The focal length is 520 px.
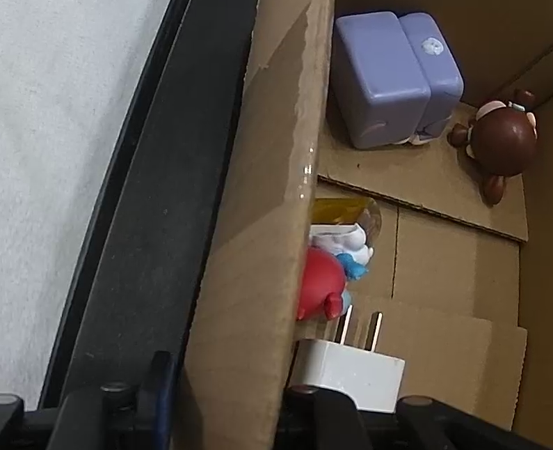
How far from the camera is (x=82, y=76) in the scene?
189 mm

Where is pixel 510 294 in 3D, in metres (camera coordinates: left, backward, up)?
(-0.107, -0.218, -0.030)

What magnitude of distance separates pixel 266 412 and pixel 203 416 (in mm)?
32

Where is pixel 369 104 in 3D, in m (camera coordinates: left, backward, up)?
(-0.033, -0.177, 0.042)

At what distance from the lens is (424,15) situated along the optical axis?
18.7 cm

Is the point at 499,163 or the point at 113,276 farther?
the point at 499,163

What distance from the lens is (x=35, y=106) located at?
7.04 inches

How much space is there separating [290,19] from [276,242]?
64mm

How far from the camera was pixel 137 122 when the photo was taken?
17.6 centimetres

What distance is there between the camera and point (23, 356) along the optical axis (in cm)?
15.2

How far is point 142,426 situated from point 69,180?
0.355 feet

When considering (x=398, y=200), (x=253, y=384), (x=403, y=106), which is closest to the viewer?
(x=253, y=384)

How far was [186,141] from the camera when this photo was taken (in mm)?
193

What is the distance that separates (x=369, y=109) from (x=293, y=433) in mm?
121

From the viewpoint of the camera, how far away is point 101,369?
0.516ft

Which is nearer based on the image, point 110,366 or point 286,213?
point 286,213

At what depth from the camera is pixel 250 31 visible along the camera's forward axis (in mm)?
219

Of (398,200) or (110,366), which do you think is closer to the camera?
(110,366)

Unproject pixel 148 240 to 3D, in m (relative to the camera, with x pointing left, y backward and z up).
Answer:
(0.044, -0.176, -0.005)

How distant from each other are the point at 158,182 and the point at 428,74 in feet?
0.347

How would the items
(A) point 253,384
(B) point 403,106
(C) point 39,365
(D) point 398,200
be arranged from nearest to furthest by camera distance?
(A) point 253,384 < (C) point 39,365 < (B) point 403,106 < (D) point 398,200

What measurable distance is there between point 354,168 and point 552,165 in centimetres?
9.8

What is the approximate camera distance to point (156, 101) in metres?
0.194
